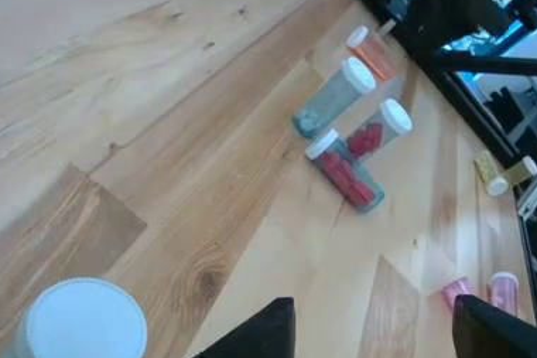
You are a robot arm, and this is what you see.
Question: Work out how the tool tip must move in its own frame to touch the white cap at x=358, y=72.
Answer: The TCP reaches the white cap at x=358, y=72 after a tool-frame translation of 0.2 inches right, 2.2 inches up and 9.0 inches forward.

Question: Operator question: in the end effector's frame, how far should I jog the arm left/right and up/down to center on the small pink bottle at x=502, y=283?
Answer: To center the small pink bottle at x=502, y=283 on the tool axis, the gripper moves 5.9 inches right and 5.2 inches down.

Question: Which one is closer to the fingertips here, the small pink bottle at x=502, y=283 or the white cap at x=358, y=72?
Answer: Between the small pink bottle at x=502, y=283 and the white cap at x=358, y=72, my fingertips are closest to the white cap.

